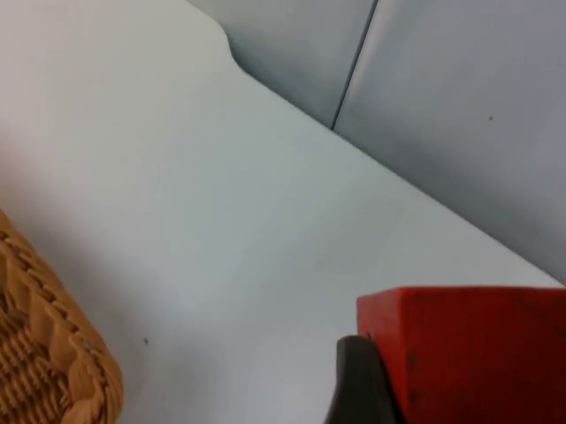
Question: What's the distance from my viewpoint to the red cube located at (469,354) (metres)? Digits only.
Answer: 0.092

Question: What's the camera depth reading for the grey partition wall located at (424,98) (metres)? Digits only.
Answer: 0.412

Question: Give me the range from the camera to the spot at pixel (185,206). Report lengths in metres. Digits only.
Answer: 0.417

